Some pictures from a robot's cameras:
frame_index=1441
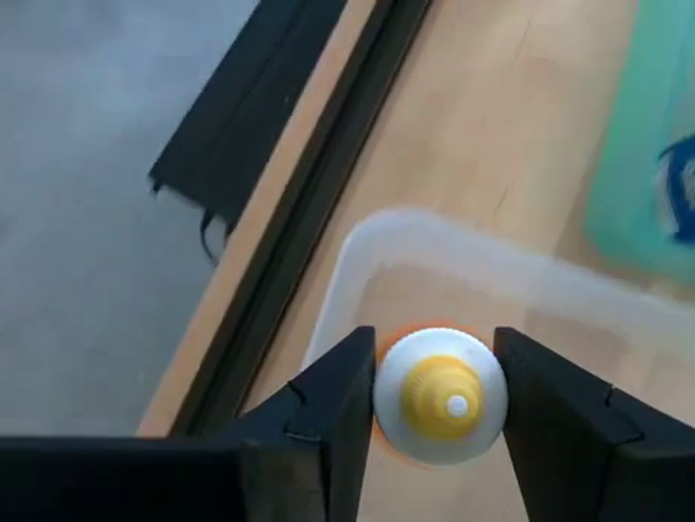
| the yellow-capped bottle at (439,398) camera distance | 0.08 metres. |
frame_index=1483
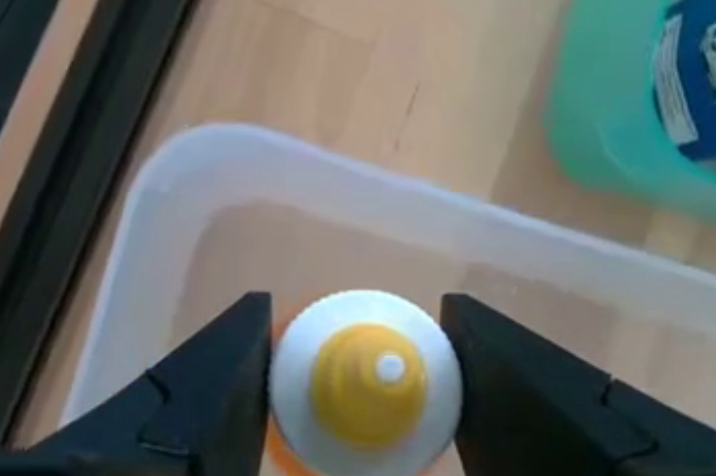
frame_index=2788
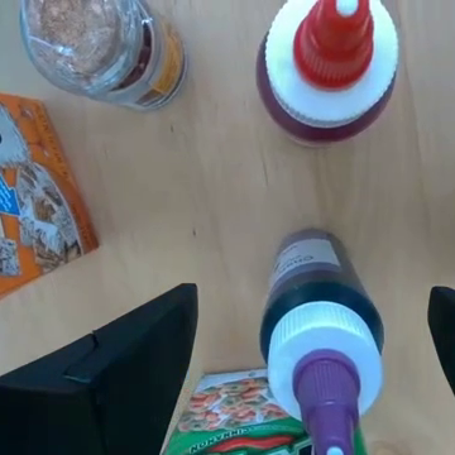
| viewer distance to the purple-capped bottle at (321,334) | 0.09 metres. |
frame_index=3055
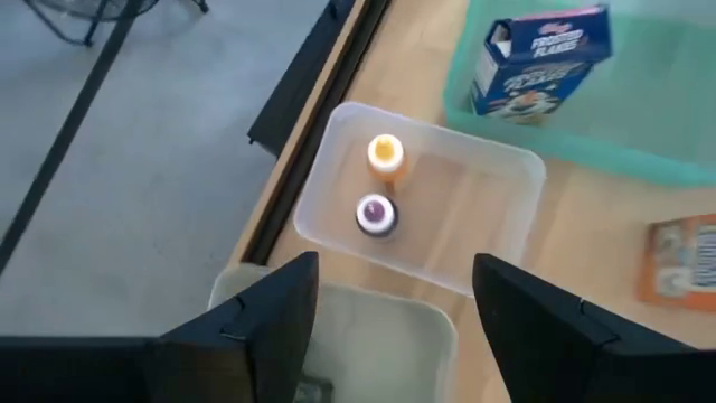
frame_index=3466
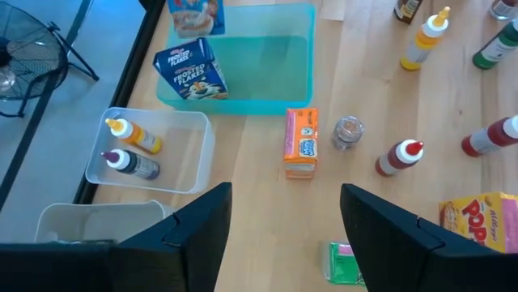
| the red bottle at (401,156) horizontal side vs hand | Right. |
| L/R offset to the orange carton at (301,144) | Right 0.04 metres. |
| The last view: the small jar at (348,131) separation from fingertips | 0.29 metres. |
